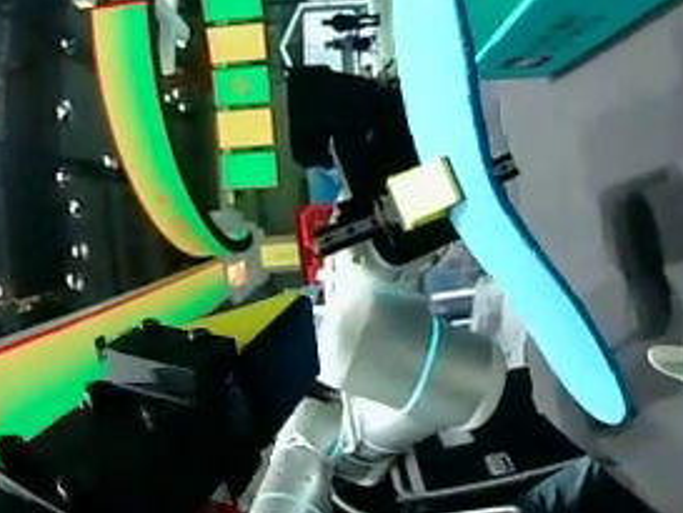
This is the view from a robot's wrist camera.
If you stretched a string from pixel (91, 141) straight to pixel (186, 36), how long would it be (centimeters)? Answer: Around 216.7 centimeters.
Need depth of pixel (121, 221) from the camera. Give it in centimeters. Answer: Roughly 755.6 centimeters.
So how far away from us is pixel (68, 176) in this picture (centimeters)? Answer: Maybe 652.4 centimeters.
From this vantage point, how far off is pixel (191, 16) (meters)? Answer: Depth: 7.321 meters.
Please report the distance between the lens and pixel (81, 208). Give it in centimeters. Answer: 680.4 centimeters from the camera.
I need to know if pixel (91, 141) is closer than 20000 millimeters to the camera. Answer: Yes.
